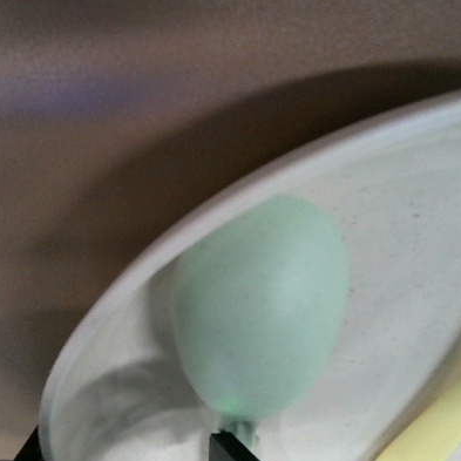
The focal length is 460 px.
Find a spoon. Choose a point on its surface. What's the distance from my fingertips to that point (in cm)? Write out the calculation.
Where the fingertips would meet: pixel (139, 457), depth ≈ 16.4 cm
Spoon: pixel (259, 291), depth ≈ 10.7 cm
Forward = object depth - fingertip depth = 10.7 - 16.4 = -5.7 cm
Right of the fingertips ≈ 3.2 cm
Down from the fingertips ≈ -6.1 cm
Straight-line distance = √(forward² + right² + down²) = √((-5.7)² + 3.2² + (-6.1)²) = 8.9 cm
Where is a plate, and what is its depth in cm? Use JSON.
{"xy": [426, 185], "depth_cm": 9.6}
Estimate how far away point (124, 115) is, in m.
0.087
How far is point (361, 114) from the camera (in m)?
0.089
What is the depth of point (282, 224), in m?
0.098
